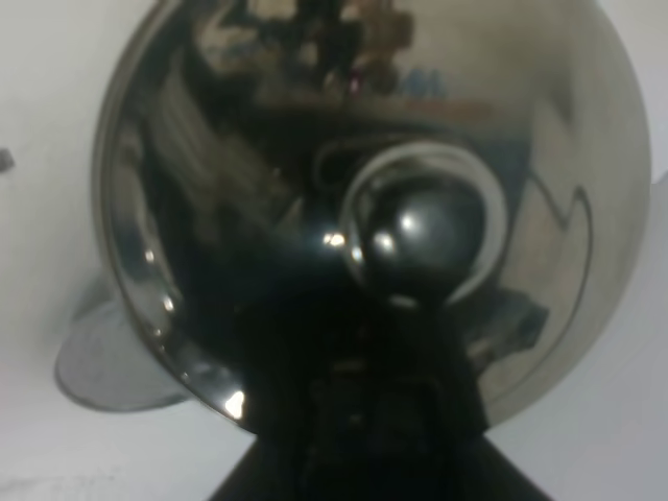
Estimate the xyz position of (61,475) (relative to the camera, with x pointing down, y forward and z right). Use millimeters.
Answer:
(115, 329, -141)

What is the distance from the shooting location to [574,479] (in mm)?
473

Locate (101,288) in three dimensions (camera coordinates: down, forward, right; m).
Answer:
(0.013, 0.245, -0.090)

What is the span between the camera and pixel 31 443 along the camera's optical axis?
0.975 feet

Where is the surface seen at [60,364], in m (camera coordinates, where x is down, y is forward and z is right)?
(0.047, 0.266, -0.114)

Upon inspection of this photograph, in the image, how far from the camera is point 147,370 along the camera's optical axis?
0.29 metres

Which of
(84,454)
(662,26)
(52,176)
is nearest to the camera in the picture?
(52,176)

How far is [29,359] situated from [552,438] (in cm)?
36.2

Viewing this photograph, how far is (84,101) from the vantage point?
7.40 inches

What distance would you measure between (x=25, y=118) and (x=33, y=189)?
27 millimetres

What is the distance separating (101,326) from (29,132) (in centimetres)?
9.8

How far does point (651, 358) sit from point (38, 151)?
1.325 feet

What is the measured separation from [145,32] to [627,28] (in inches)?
8.18

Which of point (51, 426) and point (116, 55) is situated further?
point (51, 426)

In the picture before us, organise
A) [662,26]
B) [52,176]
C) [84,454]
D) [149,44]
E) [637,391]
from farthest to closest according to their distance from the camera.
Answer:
[637,391] > [84,454] > [662,26] > [52,176] > [149,44]

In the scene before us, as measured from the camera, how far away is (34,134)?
18.9cm

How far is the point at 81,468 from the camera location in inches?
13.09

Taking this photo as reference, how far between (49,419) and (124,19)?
0.20 m

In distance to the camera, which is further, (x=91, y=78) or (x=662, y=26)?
(x=662, y=26)

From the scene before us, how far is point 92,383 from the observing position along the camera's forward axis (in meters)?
0.28

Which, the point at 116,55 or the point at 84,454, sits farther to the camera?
the point at 84,454

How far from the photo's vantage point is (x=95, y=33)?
176 millimetres

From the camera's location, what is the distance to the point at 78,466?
330mm
